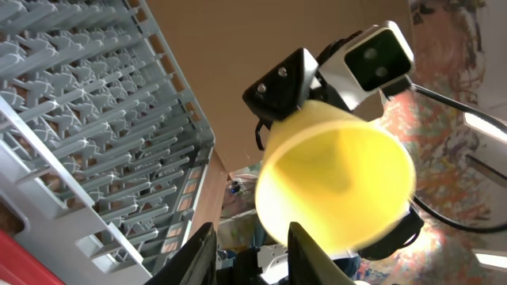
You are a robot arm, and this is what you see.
How far should you strafe to line up with the yellow cup at column 337, row 181?
[A] right: 0.056 metres
[B] left: 0.056 metres
Answer: A
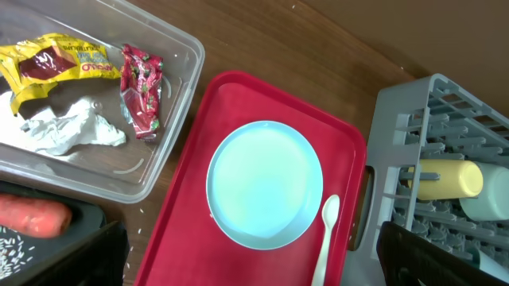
How far should you strafe to line up with the pale blue plate at column 264, row 175?
Answer: Right: 0.015 metres
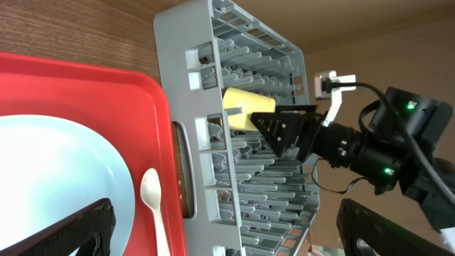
How far should you strafe to line up with the white spoon at column 151, row 187?
[A] left: 0.101 metres
[B] right: 0.101 metres
Answer: A
